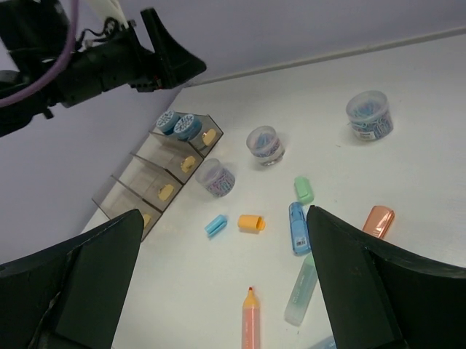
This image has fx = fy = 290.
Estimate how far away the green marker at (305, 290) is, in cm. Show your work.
Actual size ≈ 2.5 cm
Endpoints: (294, 286), (313, 293)
Apparent size = √((313 − 294)² + (293 − 286)²) = 20 px
Depth = focal length × actual size ÷ apparent size = 290 × 2.5 ÷ 20 = 36.2 cm
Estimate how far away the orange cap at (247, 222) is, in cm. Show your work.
Actual size ≈ 4.6 cm
Endpoints: (237, 222), (265, 224)
Apparent size = √((265 − 237)² + (224 − 222)²) = 28 px
Depth = focal length × actual size ÷ apparent size = 290 × 4.6 ÷ 28 = 47.6 cm
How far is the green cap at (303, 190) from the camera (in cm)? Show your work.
Actual size ≈ 4.8 cm
Endpoints: (300, 176), (307, 204)
Apparent size = √((307 − 300)² + (204 − 176)²) = 29 px
Depth = focal length × actual size ÷ apparent size = 290 × 4.8 ÷ 29 = 48.0 cm
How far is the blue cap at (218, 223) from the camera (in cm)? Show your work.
Actual size ≈ 4.5 cm
Endpoints: (207, 233), (226, 217)
Apparent size = √((226 − 207)² + (233 − 217)²) = 25 px
Depth = focal length × actual size ÷ apparent size = 290 × 4.5 ÷ 25 = 52.2 cm
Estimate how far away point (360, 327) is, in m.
0.087
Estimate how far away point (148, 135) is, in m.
0.933
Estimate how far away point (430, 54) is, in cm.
48.2
